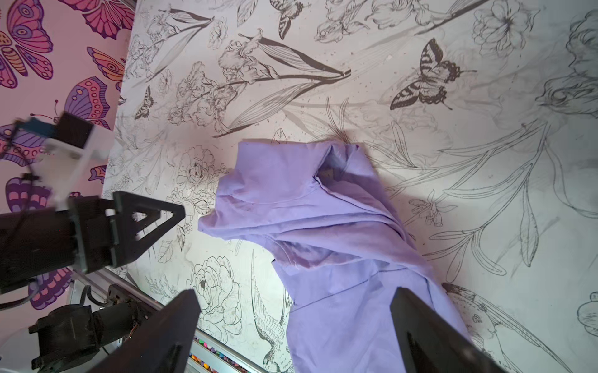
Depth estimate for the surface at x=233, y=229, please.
About 33.3 cm

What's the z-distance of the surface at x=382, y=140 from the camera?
About 27.6 cm

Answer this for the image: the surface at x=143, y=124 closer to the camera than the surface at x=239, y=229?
No

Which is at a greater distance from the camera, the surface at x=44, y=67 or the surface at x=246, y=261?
The surface at x=44, y=67

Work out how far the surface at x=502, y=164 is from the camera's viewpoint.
About 22.2 cm

